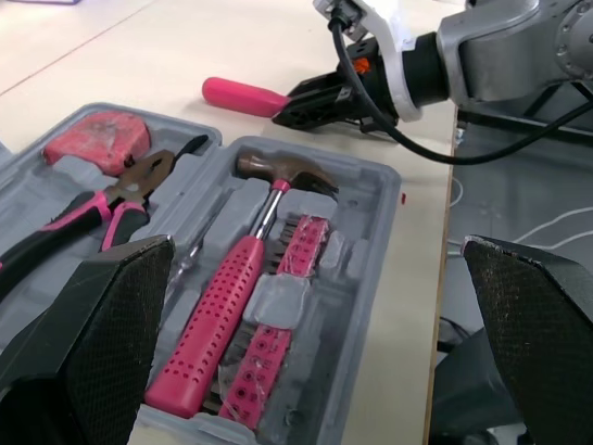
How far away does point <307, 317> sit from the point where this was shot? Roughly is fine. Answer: Around 216 mm.
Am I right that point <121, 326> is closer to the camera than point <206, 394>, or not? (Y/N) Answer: Y
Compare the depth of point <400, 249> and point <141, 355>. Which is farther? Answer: Point <400, 249> sits farther back.
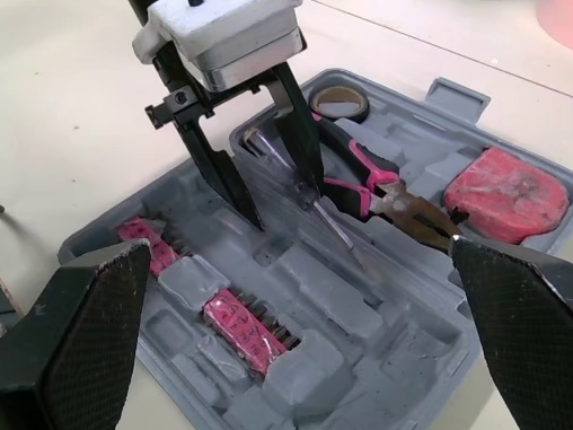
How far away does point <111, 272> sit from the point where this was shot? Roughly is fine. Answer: Around 77 mm.
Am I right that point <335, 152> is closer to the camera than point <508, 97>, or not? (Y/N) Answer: Y
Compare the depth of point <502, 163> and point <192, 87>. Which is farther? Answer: Point <502, 163> sits farther back.
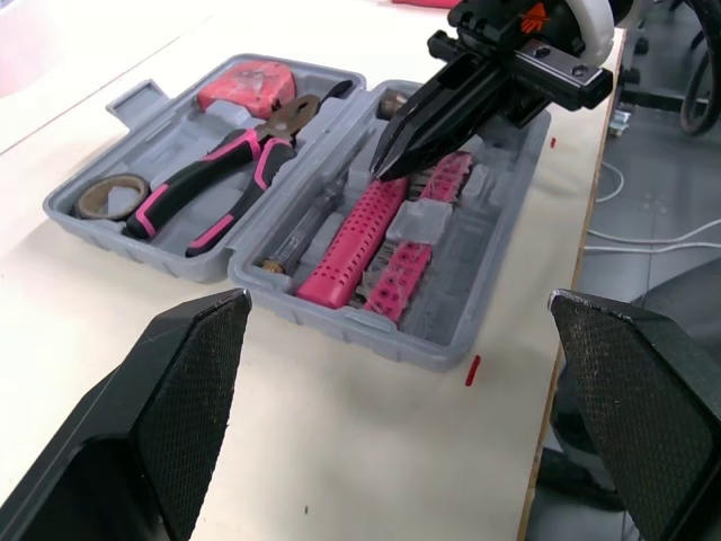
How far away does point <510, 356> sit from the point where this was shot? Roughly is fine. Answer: Around 198 mm.
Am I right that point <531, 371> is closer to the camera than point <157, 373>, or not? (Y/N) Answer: N
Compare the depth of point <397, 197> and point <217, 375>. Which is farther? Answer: Point <397, 197> sits farther back.
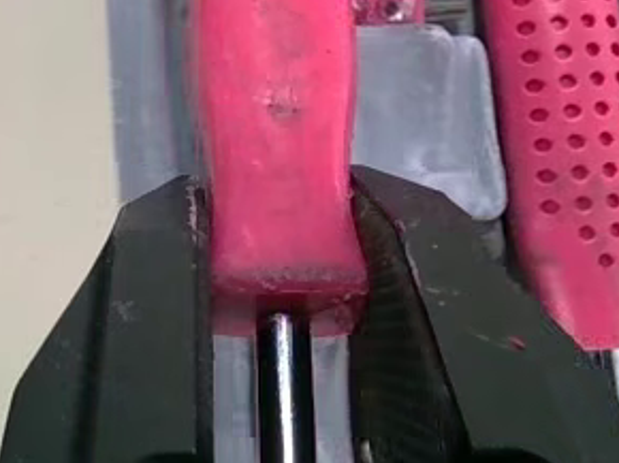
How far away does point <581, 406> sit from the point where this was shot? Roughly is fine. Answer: Around 67 mm.
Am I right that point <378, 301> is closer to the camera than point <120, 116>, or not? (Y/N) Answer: Y
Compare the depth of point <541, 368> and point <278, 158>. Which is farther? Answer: Point <278, 158> sits farther back.
